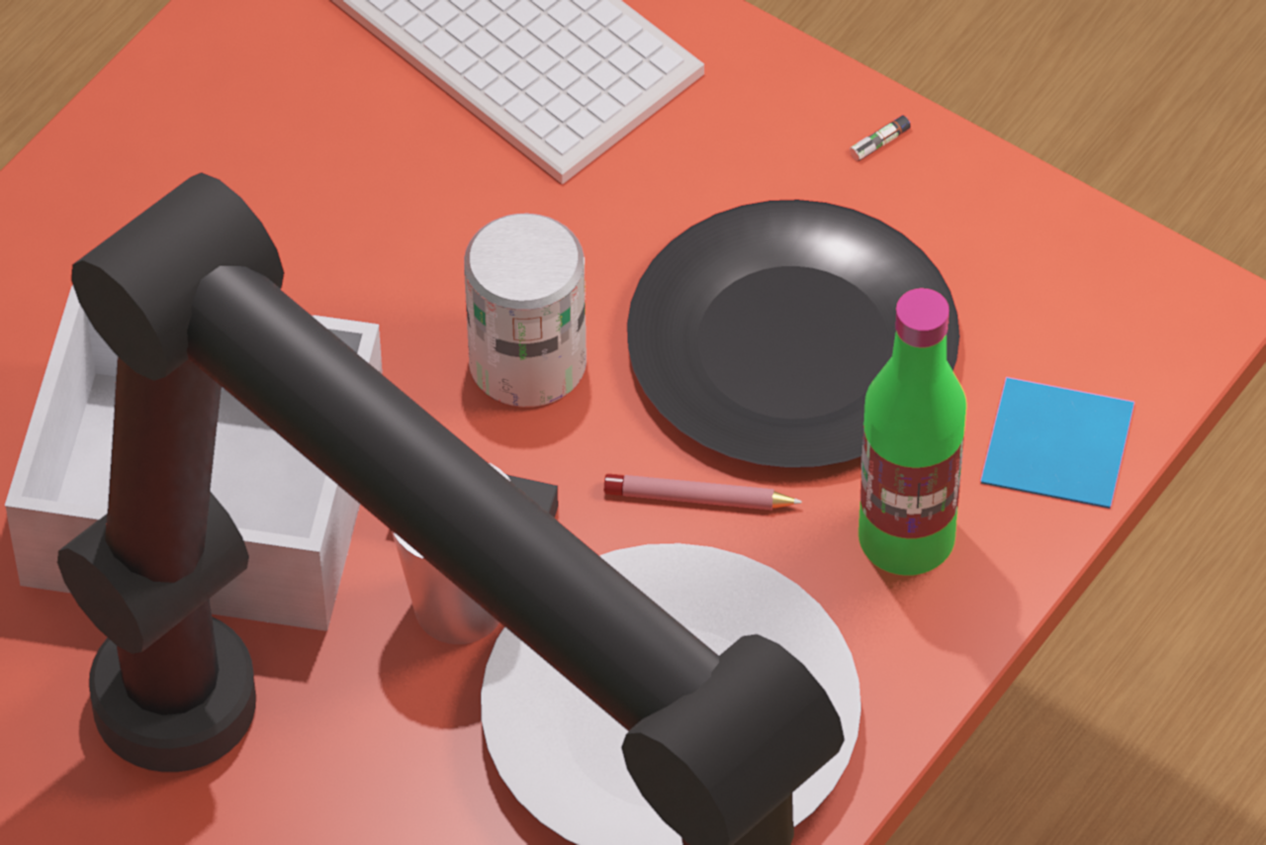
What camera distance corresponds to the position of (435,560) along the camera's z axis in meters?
2.475

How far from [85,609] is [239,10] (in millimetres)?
579

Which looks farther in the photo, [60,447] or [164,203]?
[60,447]

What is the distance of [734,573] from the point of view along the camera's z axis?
3.004 meters

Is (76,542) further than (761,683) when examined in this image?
Yes

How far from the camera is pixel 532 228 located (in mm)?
3043

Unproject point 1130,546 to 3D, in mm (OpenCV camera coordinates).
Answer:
(399, 100, 3973)

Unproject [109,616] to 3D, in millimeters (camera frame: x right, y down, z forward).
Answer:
(-299, 111, 2833)

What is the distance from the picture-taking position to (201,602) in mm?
2842

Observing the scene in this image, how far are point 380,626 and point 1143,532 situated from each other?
1.127m

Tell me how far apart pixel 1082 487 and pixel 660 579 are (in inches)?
10.70

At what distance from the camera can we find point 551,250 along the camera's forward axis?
9.950 feet

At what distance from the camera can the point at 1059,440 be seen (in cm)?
307.9

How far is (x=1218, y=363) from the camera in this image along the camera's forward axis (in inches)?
122.71

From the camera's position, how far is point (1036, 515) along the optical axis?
10.008ft

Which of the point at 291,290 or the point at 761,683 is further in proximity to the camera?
the point at 291,290

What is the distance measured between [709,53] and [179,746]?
0.639 m
